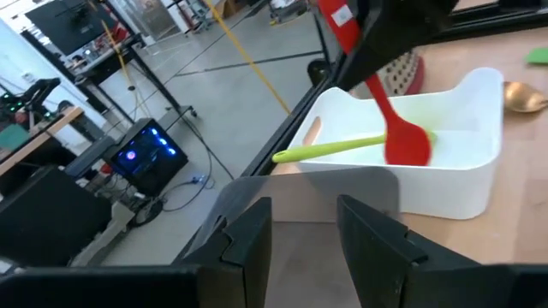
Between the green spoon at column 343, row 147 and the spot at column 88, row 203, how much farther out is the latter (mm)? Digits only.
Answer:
1688
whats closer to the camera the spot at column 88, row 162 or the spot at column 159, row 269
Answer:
spot at column 159, row 269
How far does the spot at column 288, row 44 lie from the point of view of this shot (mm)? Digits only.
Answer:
3490
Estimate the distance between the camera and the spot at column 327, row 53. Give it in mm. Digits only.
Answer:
396
